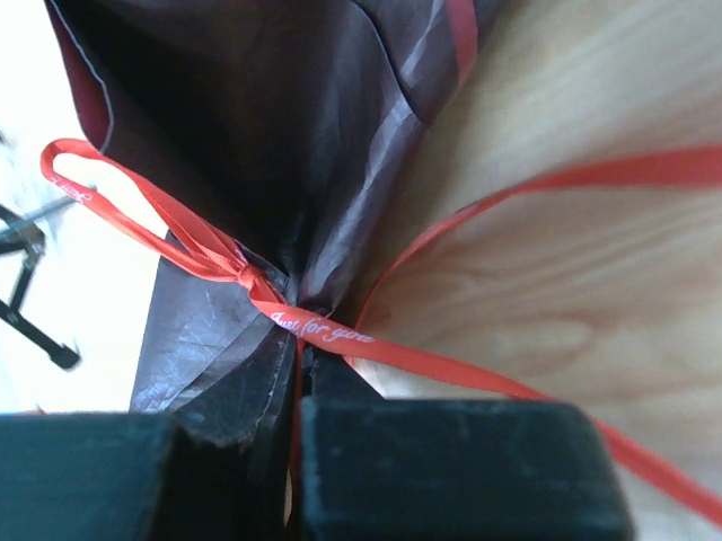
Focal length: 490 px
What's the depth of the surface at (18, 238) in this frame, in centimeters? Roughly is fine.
Approximately 30 cm

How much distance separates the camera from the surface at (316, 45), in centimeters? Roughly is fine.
Approximately 11 cm

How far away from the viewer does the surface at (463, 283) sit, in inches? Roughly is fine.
Approximately 5 in

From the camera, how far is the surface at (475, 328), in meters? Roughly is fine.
Approximately 0.12 m

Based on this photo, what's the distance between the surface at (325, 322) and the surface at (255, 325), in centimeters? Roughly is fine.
Approximately 4 cm

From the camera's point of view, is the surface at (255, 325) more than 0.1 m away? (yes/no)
Yes

